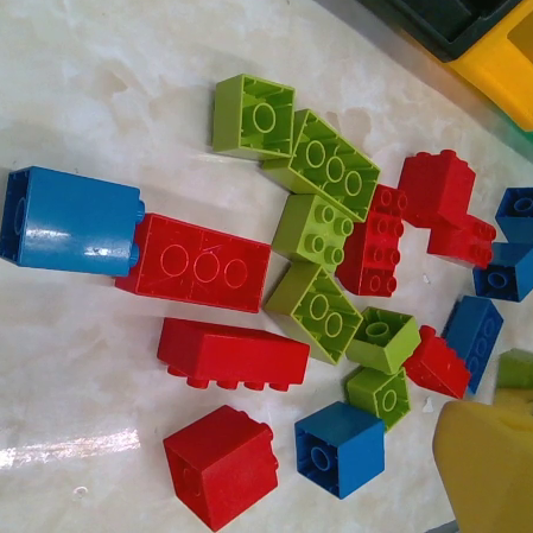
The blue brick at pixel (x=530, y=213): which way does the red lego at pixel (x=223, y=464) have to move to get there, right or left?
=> right
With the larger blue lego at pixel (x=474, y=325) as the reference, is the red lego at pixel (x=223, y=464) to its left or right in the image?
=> left
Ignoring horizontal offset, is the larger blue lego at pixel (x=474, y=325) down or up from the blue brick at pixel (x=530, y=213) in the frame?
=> down
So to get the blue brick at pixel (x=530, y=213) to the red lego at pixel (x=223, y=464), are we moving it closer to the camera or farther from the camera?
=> closer
